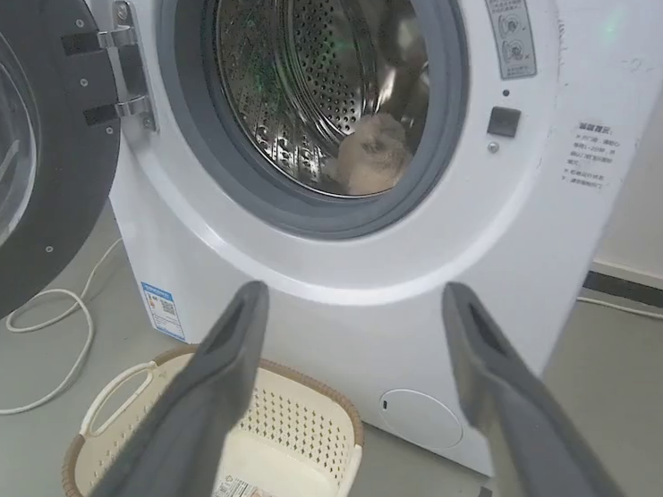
<question>Quick one: depth of the point at x=235, y=493? I need it in centimeters.</question>
<answer>57.0 cm</answer>
<question>Kindly provide the distance between the point at x=150, y=210 and the point at x=44, y=483. I need it in centimeters.</question>
<answer>40.9 cm</answer>
<question>What's the camera depth reading for the point at x=283, y=89? I need it in centimeters.</question>
<answer>83.6 cm</answer>
<question>Tell me the distance from the viewpoint to the point at x=44, y=483. I need it in centimeters.</question>
<answer>58.8 cm</answer>
<question>Measured from the camera, is the point at x=174, y=451 farther than the point at x=655, y=438? (yes/no)</question>
<answer>no</answer>
